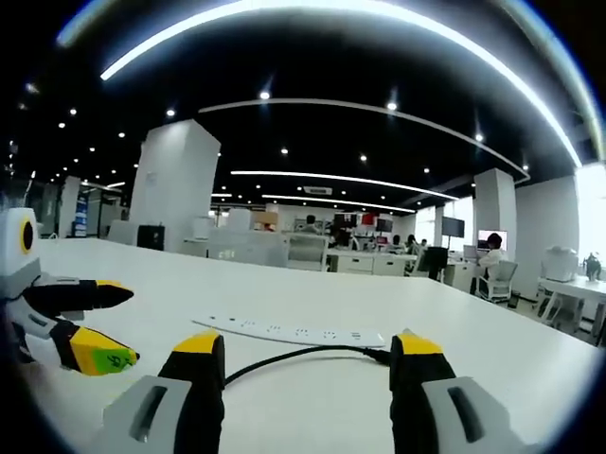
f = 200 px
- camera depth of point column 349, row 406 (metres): 0.136
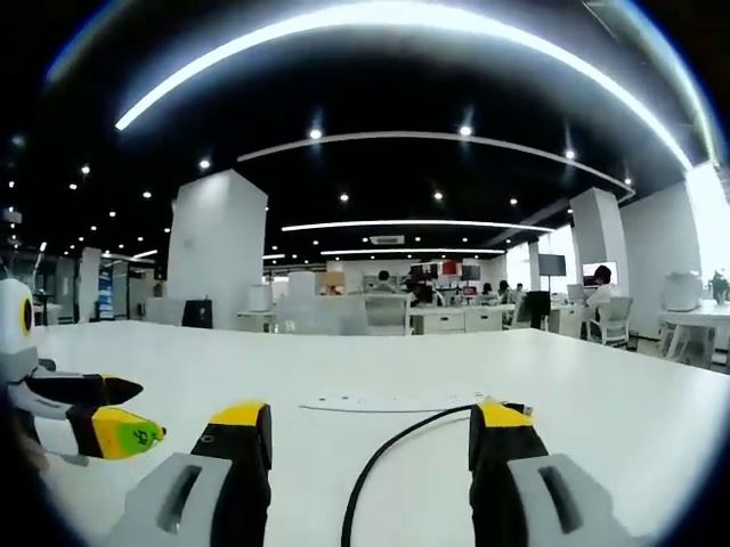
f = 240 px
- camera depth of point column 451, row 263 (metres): 5.232
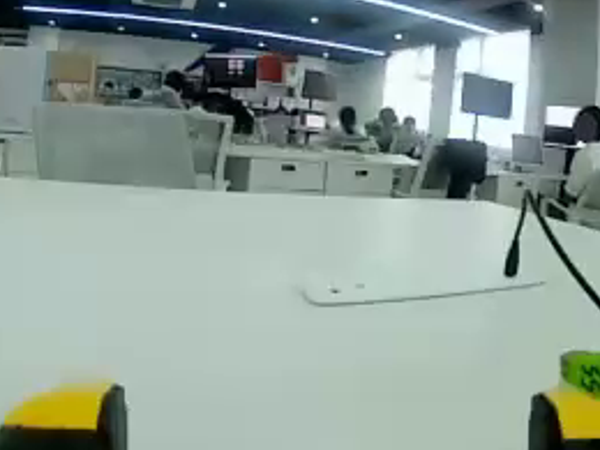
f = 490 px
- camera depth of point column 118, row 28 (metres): 5.083
